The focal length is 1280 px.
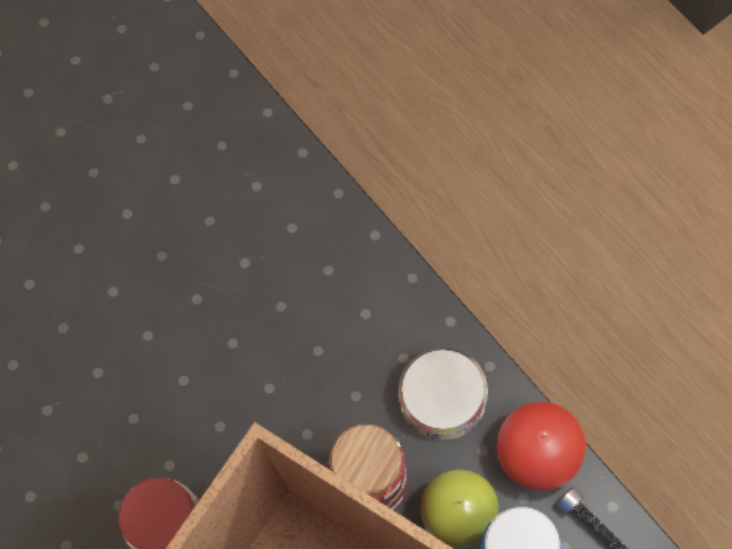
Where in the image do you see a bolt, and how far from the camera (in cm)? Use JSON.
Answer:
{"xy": [589, 519], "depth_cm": 117.4}

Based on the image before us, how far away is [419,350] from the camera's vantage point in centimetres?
126.0

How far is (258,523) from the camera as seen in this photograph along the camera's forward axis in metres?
1.177

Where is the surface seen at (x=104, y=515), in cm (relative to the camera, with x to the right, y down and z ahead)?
(-24.7, 22.8, 122.1)

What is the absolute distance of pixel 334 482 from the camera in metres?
0.996

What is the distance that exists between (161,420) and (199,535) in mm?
252

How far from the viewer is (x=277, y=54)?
217.6cm

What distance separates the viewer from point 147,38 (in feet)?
4.594

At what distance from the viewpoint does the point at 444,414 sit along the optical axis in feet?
3.935

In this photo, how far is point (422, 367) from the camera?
3.992 ft

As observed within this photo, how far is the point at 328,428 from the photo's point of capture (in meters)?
1.237

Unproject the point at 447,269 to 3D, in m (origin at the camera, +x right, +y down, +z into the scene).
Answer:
(0.129, -0.007, 2.023)
